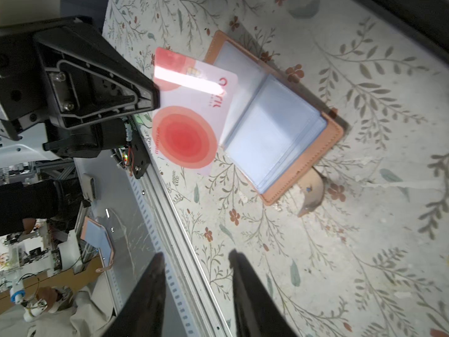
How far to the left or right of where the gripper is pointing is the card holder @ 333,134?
10.5 centimetres right, more or less.
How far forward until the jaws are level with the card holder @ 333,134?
Close to 9.3 centimetres.
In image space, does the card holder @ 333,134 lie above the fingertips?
Yes.
